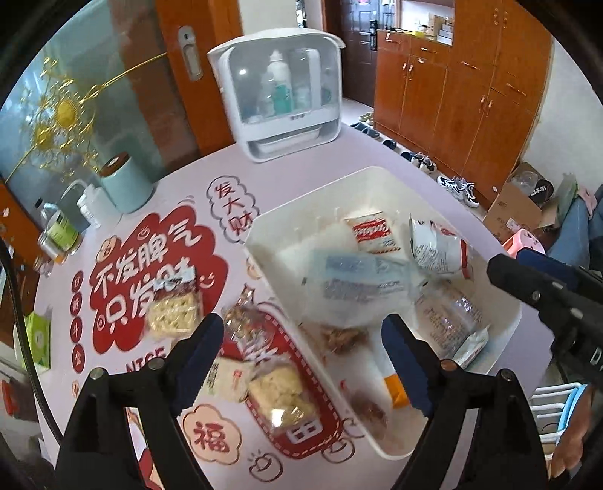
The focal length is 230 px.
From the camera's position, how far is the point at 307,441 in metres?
0.21

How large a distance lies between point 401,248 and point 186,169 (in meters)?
0.54

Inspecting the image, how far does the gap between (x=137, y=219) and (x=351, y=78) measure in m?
3.02

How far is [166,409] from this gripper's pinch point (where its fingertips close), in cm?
9.1

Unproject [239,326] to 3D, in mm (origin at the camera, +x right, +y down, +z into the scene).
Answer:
(-74, 88, 269)

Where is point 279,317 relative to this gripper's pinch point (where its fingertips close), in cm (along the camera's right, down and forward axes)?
(-2.7, 4.8, 17.1)

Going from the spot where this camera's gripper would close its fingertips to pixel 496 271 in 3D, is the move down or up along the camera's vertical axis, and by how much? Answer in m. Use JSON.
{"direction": "up", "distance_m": 0.026}

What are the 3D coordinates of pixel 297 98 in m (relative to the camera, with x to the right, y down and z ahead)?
(-0.006, -0.335, 0.415)

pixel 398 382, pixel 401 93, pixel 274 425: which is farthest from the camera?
pixel 401 93

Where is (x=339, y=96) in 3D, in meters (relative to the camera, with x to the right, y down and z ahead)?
(0.089, -0.357, 0.427)

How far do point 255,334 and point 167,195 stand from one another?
0.41 metres

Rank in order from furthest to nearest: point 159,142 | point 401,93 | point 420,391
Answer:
point 401,93 > point 159,142 > point 420,391

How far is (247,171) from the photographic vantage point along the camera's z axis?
48.8 centimetres

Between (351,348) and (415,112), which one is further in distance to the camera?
(415,112)

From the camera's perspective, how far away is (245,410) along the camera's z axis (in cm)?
23.3

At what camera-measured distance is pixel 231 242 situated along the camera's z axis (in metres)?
0.38

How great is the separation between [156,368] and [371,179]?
1.181ft

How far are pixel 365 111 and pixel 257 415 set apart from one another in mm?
2866

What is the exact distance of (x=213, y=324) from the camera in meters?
0.10

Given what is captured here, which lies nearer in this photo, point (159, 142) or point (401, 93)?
point (159, 142)

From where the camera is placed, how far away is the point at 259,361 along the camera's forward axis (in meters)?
0.27

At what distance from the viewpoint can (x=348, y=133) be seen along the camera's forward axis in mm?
552

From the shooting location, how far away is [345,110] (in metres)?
2.29

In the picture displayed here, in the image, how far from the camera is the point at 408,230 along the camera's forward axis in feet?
1.11

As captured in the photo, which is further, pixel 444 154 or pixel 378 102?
pixel 378 102

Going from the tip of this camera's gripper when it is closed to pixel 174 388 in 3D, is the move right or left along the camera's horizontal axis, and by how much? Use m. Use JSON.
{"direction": "left", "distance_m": 0.043}

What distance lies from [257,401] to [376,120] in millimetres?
2313
